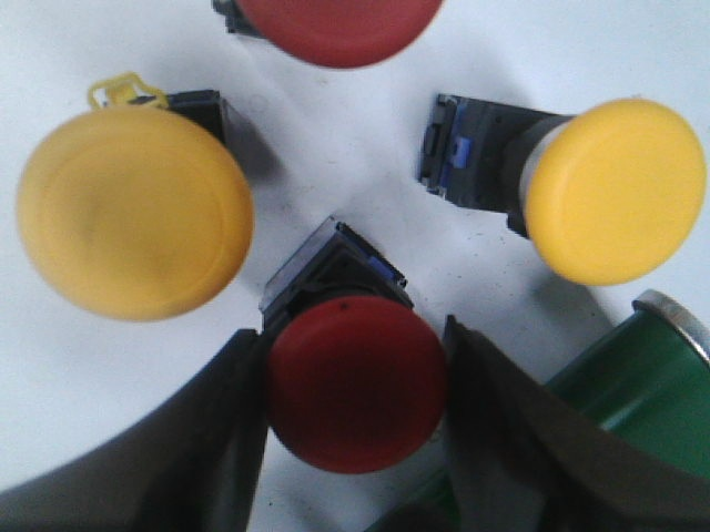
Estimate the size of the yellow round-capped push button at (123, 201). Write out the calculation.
Real size ≈ 3.7 cm
Edge pixels: (53, 131), (215, 294)
Size in the image = √((215 − 53)² + (294 − 131)²) = 230 px
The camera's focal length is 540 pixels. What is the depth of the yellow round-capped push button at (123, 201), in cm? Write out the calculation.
Distance = focal length × real size / size in the image = 540 × 3.7 / 230 = 8.7 cm
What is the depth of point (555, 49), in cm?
17.5
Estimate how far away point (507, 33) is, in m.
0.171
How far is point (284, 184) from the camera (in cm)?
17.1
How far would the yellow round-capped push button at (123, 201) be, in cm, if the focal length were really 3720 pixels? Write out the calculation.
Distance = focal length × real size / size in the image = 3720 × 3.7 / 230 = 59.8 cm
